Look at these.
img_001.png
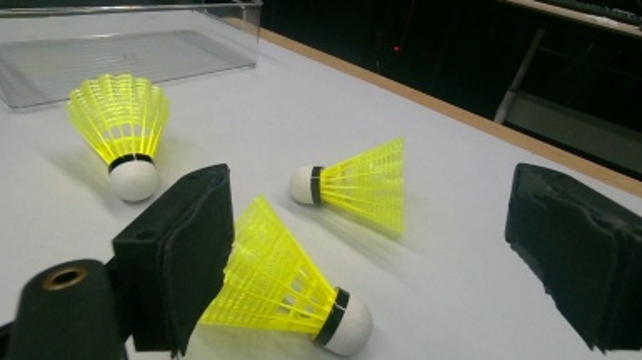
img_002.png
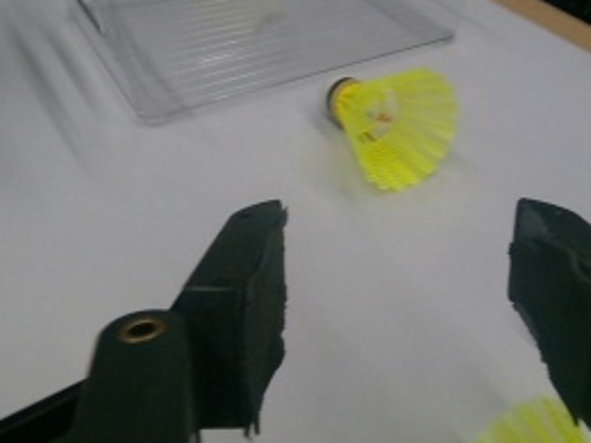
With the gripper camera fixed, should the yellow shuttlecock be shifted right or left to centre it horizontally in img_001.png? Right
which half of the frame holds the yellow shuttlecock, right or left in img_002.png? Right
